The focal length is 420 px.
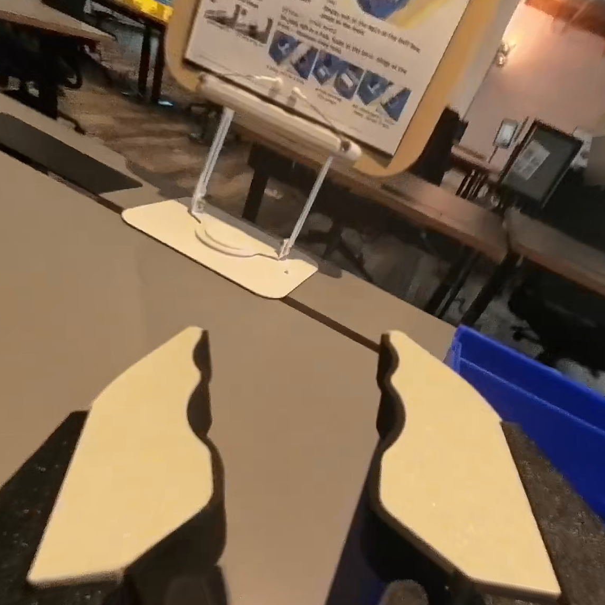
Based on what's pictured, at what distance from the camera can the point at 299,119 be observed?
20.80 inches

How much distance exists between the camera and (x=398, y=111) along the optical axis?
50.1 centimetres

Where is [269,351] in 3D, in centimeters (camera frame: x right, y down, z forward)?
(-3.2, 5.1, 40.0)

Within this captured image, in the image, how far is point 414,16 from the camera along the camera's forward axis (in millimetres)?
485

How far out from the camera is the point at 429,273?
3.41m

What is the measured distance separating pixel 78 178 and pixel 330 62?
345 millimetres

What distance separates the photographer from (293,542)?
0.784ft

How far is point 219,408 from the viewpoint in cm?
31.2

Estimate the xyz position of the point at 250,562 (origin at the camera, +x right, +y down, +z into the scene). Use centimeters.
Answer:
(-2.9, 14.8, 22.0)

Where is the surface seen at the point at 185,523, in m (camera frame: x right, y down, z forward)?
(-0.019, 0.036, 0.063)

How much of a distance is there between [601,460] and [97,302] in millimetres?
445

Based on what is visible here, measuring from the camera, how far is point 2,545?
2.28 inches

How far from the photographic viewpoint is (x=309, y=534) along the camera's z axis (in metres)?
0.25

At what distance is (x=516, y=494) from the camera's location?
0.226 feet

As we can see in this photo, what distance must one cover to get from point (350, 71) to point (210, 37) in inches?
6.85
